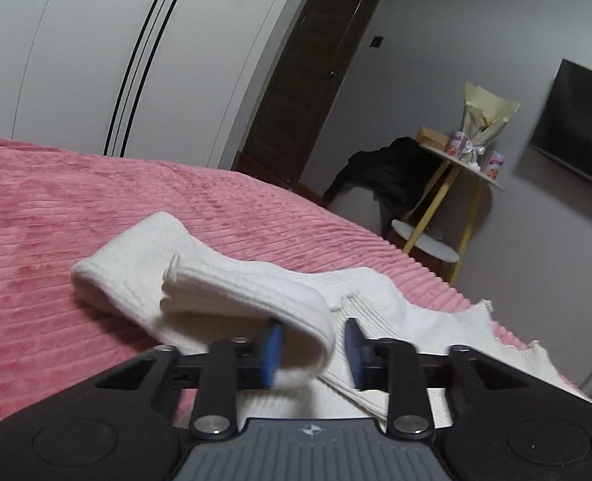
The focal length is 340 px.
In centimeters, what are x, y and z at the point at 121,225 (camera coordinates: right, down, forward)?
(-15.6, -1.4, 27.3)

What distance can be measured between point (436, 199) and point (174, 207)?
4.196 feet

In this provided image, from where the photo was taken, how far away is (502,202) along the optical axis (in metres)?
1.481

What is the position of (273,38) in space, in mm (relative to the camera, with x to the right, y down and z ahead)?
(-98, -795, 1158)

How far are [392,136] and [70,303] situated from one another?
2.056 meters

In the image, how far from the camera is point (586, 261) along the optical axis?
114.2cm

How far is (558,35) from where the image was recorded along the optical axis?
113.2 centimetres

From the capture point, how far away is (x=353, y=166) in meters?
1.726

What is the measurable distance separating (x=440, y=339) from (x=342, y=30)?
8.800ft

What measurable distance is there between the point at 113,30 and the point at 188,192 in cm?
85.9

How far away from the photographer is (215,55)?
3.493 ft

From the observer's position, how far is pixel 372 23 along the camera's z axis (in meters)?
2.067

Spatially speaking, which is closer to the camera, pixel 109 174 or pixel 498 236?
pixel 109 174

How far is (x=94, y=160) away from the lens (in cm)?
39.4

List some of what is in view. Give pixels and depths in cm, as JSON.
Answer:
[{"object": "yellow-legged side table", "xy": [437, 199], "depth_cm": 137.1}, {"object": "pink ribbed bedspread", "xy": [35, 230], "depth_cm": 21.0}, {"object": "seat", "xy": [389, 171], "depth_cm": 162.4}, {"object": "dark door", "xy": [307, 76], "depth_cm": 255.9}]

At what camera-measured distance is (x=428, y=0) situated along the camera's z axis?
1.718 m

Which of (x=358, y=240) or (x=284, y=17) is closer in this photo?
(x=358, y=240)

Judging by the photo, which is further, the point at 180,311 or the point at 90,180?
the point at 90,180
